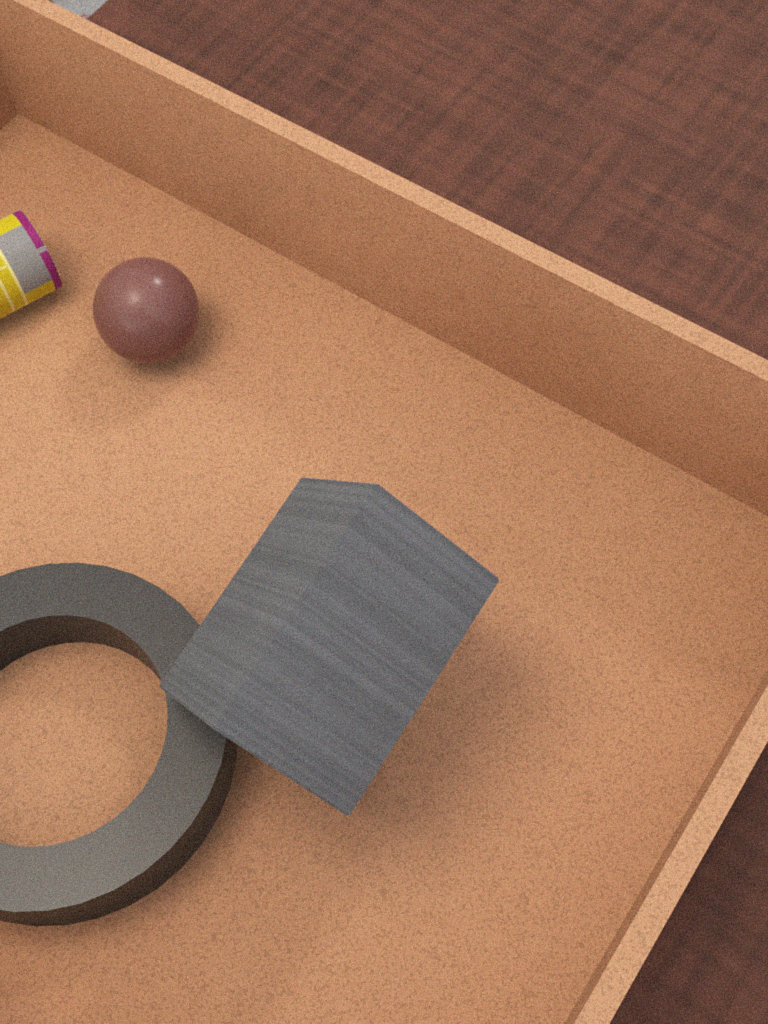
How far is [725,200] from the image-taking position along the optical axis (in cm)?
53.4

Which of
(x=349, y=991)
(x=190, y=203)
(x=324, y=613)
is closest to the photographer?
(x=324, y=613)

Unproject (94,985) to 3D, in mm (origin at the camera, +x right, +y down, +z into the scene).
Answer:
(-89, 145, 394)

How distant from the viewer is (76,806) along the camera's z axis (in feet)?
1.379

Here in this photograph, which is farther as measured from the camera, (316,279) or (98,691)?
(316,279)

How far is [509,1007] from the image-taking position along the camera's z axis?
38.8cm

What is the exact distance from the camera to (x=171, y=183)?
531 mm

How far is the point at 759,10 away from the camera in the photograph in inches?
23.01

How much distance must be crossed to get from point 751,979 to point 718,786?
87mm

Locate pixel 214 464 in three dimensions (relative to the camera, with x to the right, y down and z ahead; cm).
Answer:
(-6.3, -1.8, 47.8)

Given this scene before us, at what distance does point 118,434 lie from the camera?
0.486 metres

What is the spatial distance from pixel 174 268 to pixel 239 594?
0.489 feet

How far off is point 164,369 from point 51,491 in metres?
0.065

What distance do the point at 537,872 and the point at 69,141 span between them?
36.1cm

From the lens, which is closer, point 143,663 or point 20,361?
point 143,663

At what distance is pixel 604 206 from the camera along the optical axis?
53.4 centimetres

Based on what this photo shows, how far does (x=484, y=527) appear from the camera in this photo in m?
0.463
